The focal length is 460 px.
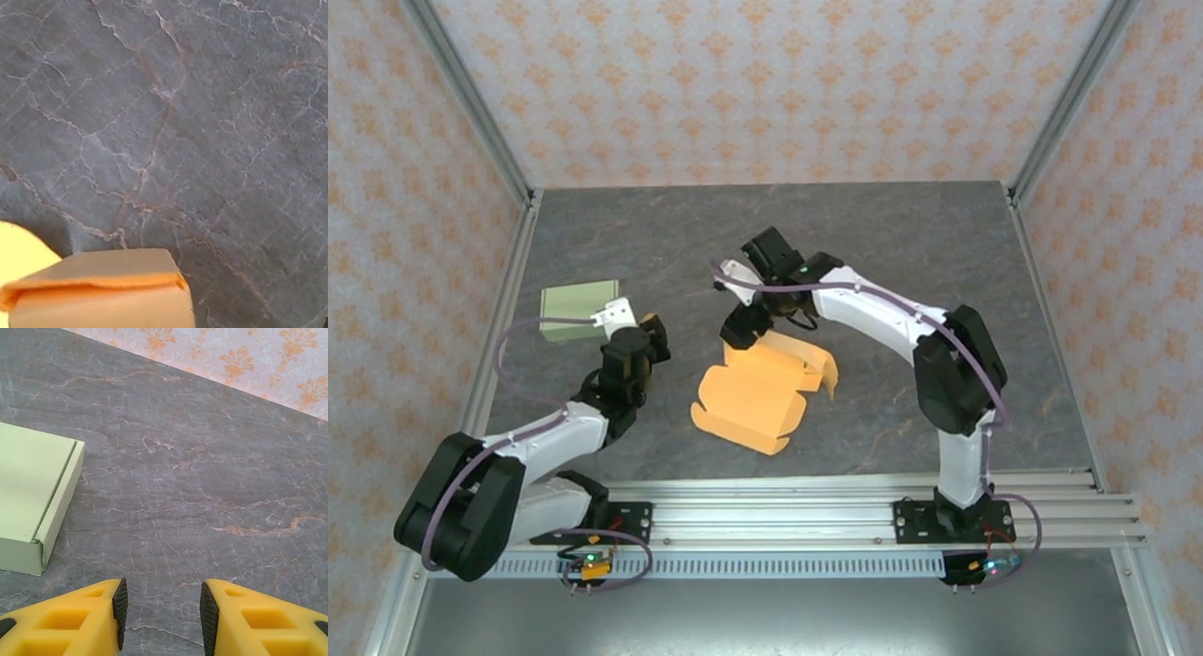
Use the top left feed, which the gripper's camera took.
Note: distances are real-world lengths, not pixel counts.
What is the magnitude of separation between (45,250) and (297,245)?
109mm

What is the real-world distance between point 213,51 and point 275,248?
9.2 centimetres

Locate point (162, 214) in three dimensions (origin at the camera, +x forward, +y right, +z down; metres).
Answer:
(0.203, -0.001, 0.022)

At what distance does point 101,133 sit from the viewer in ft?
0.688

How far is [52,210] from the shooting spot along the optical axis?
207 millimetres

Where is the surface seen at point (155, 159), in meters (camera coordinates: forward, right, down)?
(0.206, -0.004, -0.002)

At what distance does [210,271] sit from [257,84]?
84 millimetres

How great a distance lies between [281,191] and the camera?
0.658ft

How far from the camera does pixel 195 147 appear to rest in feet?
0.675

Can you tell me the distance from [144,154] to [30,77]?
0.219ft

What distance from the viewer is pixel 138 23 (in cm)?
21.5

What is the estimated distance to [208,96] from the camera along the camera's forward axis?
20.8cm

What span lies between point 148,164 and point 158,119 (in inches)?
0.82

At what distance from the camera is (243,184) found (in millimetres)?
202

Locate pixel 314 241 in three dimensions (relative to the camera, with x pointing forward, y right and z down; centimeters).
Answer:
(19.7, 6.3, 3.3)

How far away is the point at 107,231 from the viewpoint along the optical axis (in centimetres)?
20.4

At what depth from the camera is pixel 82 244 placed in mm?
204

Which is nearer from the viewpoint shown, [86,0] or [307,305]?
[307,305]

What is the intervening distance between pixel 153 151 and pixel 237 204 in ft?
0.144
